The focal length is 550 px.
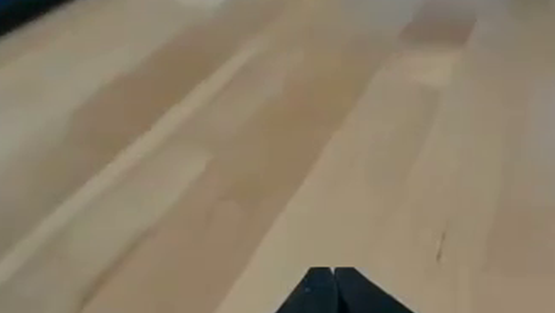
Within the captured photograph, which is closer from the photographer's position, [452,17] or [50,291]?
[50,291]

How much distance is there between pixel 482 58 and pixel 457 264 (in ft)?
0.69

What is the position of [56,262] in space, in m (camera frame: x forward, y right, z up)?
(0.225, -0.092, -0.044)

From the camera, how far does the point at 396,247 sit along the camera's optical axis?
24.9 centimetres

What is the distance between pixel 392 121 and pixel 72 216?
188 mm

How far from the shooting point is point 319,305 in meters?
0.09

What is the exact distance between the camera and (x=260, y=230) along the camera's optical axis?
0.25m

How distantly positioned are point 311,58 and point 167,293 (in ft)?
0.71

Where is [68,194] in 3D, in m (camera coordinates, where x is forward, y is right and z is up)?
(0.258, -0.099, -0.018)

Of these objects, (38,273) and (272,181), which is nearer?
(38,273)

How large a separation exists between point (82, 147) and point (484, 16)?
34.5 centimetres

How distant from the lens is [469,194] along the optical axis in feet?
0.93

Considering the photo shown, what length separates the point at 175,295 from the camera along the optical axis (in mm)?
217

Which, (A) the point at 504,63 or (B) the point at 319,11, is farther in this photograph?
(B) the point at 319,11

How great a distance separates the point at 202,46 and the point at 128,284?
0.693ft

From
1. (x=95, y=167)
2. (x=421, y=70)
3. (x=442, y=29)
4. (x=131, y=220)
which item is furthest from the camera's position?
(x=442, y=29)

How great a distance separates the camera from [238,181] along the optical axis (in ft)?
0.91

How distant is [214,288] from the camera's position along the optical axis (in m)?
0.22

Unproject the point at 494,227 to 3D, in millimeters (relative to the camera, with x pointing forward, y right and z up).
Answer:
(265, 104, -34)

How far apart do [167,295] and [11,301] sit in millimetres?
60

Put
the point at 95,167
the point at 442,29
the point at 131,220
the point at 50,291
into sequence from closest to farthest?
1. the point at 50,291
2. the point at 131,220
3. the point at 95,167
4. the point at 442,29

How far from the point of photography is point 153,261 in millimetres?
230

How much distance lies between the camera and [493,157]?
310 mm
